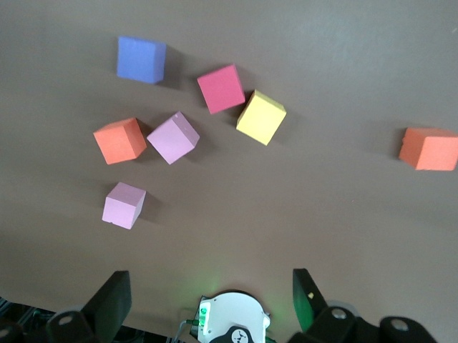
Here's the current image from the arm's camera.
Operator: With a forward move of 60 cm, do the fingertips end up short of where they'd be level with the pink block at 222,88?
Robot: no
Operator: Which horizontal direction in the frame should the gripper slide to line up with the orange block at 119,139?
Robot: left
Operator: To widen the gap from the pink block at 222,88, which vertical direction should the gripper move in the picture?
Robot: down
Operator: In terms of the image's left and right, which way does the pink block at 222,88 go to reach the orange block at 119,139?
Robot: left
